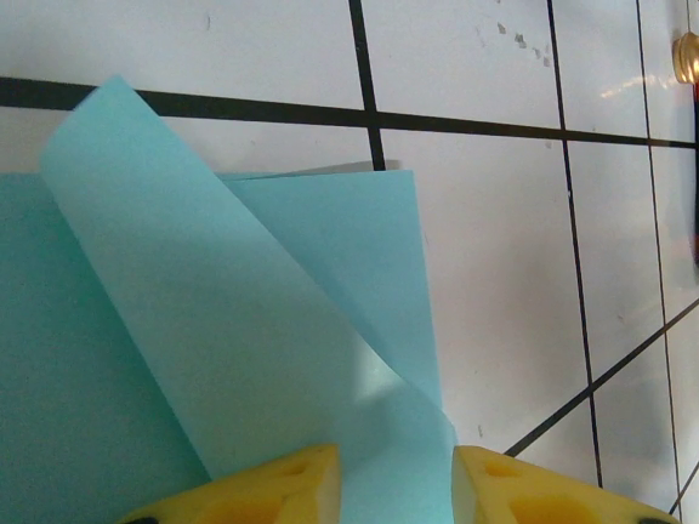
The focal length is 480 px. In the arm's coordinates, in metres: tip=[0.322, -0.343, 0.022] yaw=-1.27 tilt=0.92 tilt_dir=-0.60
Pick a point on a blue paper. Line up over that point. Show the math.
Blue paper: at (262, 370)
Going straight down, the gripper lands at: (362, 459)
Error right in the image ≈ -0.023 m
Error up in the image ≈ 0.020 m
Image right, in the arm's axes = (cos(yaw), sin(yaw)) = (cos(-1.27), sin(-1.27)) = (0.296, -0.955)
Image up, in the arm's axes = (-sin(yaw), cos(yaw)) = (0.955, 0.296)
Move = error right × image right + error up × image up = -0.023 × (0.296, -0.955) + 0.020 × (0.955, 0.296) = (0.012, 0.028) m
New position = tip + move = (0.322, -0.343) + (0.012, 0.028) = (0.334, -0.315) m
Length of the move = √(0.012² + 0.028²) = 0.030 m
Already lined up (within 0.02 m)? 0.030 ≥ 0.02, so no
